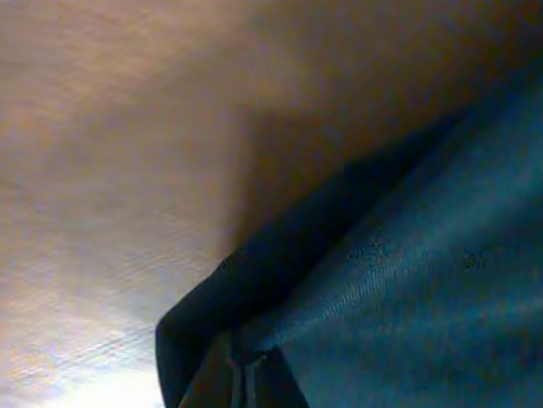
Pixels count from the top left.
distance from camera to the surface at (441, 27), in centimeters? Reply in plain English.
Roughly 13 centimetres from the viewpoint.
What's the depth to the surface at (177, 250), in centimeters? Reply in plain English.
14 centimetres.
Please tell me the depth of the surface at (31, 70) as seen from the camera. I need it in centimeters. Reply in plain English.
The camera is 13 centimetres from the surface at (31, 70).
